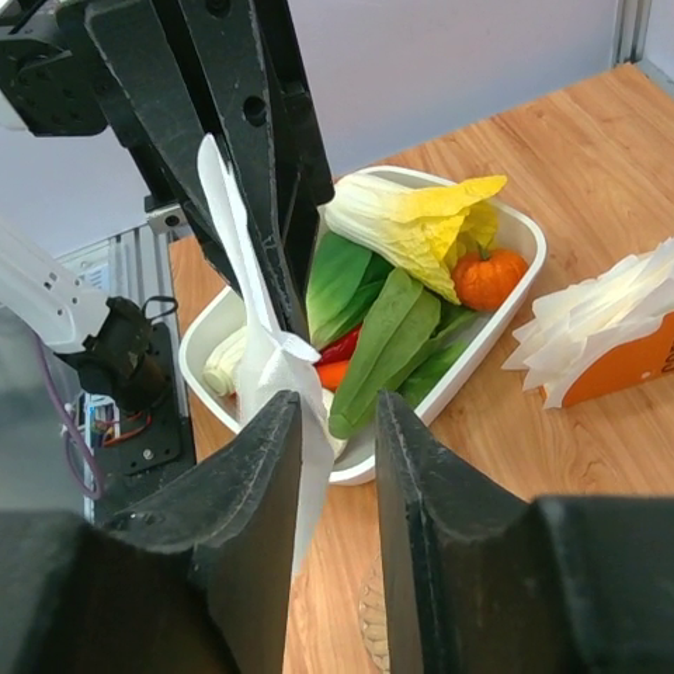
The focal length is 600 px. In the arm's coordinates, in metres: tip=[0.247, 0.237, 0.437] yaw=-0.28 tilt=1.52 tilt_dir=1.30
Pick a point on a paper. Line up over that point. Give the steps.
Paper: pixel (277, 368)
Spot straight below the gripper: (443, 667)
Gap right in the image ~ -0.013 m
Gap up in the image ~ 0.018 m
Image right, in the arm's axes = (cos(yaw), sin(yaw)) = (cos(-0.28), sin(-0.28)) = (0.961, -0.276)
Image up, in the arm's axes = (-sin(yaw), cos(yaw)) = (0.276, 0.961)
Move = gap right * image right + gap up * image up = -0.013 * (0.961, -0.276) + 0.018 * (0.276, 0.961) = (-0.008, 0.021) m
New position = tip + move = (0.247, 0.237) + (-0.008, 0.021) = (0.239, 0.258) m
Length of the move = sqrt((-0.008)**2 + 0.021**2) = 0.022 m
Lined up before the move (within 0.02 m)? 0.022 >= 0.02, so no
